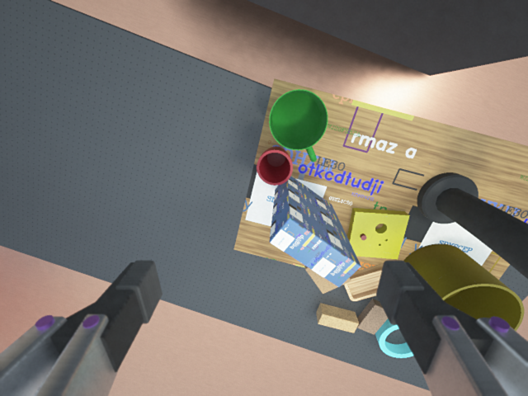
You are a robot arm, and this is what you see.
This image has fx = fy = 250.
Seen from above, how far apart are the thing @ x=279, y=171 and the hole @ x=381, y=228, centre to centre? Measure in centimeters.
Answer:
22.9
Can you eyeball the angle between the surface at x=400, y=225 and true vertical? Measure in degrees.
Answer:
90
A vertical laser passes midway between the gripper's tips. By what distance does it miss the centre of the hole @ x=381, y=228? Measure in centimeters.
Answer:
23.1
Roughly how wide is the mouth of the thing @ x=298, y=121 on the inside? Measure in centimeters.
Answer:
8.0
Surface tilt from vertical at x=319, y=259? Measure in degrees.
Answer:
90
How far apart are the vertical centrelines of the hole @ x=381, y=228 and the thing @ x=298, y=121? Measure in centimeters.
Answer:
24.8
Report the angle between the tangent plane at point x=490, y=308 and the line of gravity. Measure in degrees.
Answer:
0
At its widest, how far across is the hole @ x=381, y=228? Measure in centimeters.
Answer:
2.1
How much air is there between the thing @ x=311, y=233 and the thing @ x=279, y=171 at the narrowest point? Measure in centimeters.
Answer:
0.8
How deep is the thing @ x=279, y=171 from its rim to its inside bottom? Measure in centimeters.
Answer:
7.9
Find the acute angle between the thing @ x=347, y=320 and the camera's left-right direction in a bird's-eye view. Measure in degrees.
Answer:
14
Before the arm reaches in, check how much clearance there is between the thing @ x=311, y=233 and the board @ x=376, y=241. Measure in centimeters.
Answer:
3.9
